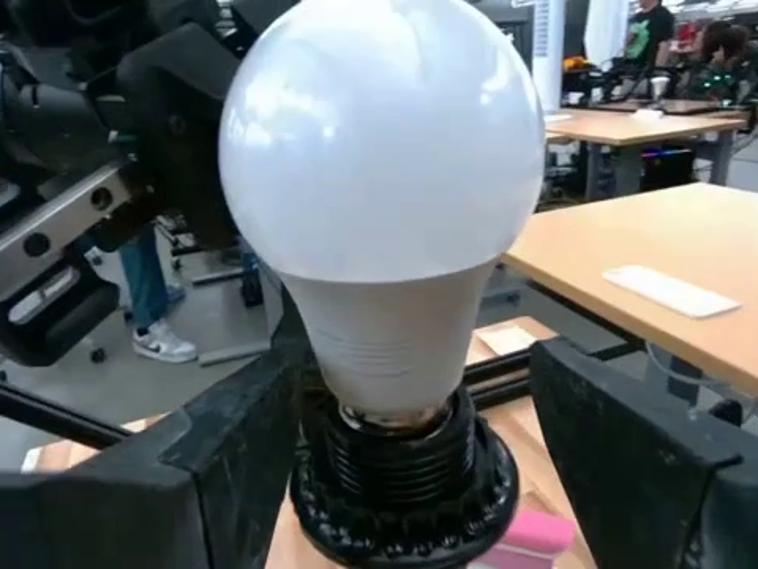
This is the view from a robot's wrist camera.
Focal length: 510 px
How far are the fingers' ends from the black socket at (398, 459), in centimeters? 2.1 cm.
